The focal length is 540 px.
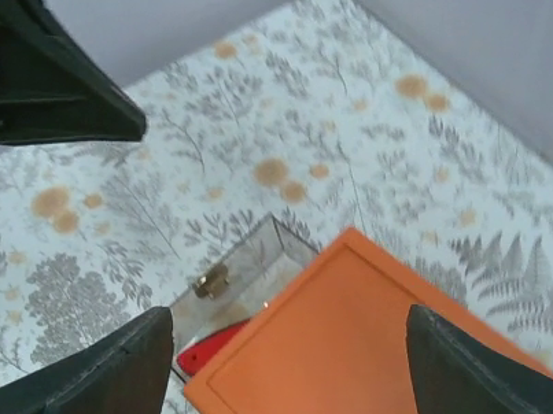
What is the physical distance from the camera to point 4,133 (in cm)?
29.2

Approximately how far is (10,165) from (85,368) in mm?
672

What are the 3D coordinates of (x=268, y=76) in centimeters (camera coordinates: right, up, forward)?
(-1.0, 16.6, 70.3)

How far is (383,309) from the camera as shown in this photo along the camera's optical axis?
1.135 feet

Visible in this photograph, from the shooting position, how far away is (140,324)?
126 millimetres

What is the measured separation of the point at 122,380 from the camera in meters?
0.102

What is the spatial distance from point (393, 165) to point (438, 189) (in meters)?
0.058

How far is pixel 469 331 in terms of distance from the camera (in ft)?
1.071

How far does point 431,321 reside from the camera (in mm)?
124

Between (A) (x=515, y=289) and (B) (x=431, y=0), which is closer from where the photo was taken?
(A) (x=515, y=289)

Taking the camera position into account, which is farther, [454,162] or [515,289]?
[454,162]

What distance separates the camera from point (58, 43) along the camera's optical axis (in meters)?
0.283

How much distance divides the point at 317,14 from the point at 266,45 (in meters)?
0.087

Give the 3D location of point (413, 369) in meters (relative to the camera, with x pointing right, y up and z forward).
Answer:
(0.036, -0.042, 0.137)

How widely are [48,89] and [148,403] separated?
21.7cm

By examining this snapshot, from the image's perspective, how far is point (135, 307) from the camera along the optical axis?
54.5 centimetres

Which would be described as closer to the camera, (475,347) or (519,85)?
(475,347)

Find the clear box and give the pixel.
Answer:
[240,274]
